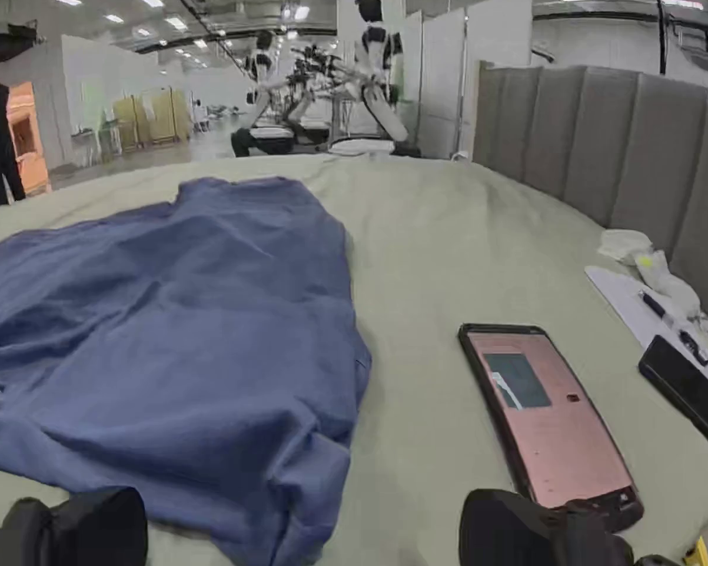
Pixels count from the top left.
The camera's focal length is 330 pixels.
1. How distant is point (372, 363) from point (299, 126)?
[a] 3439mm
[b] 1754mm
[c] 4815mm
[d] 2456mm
c
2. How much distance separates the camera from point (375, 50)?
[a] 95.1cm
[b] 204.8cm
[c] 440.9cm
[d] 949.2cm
b
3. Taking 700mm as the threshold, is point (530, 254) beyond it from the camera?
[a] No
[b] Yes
a
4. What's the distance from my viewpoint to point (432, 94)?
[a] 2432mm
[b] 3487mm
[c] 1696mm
b
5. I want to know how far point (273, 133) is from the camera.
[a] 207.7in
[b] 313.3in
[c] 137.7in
c
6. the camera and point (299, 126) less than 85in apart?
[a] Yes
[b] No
b
